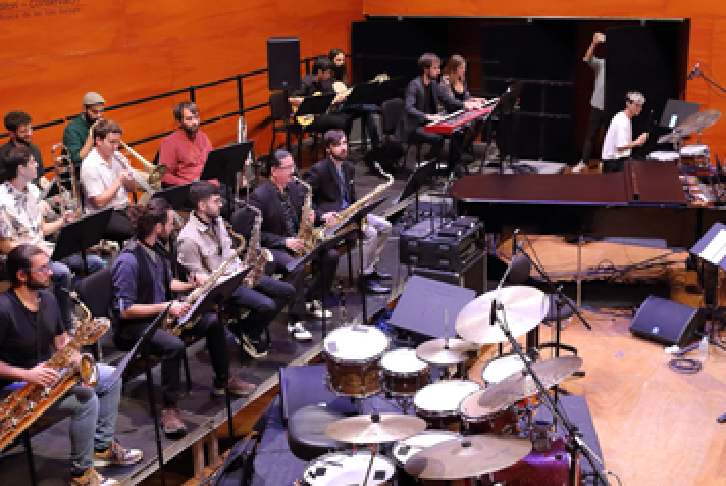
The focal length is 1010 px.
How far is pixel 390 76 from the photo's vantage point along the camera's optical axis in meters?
14.3

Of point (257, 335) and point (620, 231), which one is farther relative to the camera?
point (620, 231)

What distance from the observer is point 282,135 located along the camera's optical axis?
1319cm

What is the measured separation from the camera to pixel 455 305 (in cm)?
682

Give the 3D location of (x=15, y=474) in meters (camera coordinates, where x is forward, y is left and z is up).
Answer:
(5.68, 1.95, -1.30)

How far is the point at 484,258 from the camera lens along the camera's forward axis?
8.71 metres

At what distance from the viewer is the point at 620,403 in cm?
732

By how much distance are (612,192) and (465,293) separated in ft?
8.47

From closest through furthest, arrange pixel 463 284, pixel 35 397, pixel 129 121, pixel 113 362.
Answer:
pixel 35 397
pixel 113 362
pixel 463 284
pixel 129 121

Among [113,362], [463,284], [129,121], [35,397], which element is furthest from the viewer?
[129,121]

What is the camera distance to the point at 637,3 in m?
12.8

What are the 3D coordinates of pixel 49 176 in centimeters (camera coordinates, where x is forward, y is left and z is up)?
(963, 297, 63)

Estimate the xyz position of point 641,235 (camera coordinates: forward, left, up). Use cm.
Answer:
(865, -238, 6)

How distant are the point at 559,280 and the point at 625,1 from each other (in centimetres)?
501

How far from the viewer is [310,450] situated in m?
5.44

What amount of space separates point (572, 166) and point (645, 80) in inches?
57.2

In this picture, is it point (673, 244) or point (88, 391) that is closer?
point (88, 391)

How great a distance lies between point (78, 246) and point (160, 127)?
206 inches

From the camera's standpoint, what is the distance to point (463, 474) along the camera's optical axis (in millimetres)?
4305

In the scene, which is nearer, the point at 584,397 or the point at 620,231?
the point at 584,397

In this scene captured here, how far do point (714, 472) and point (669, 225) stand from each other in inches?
109

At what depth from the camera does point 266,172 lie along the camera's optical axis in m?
8.45

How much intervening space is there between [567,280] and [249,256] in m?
3.85
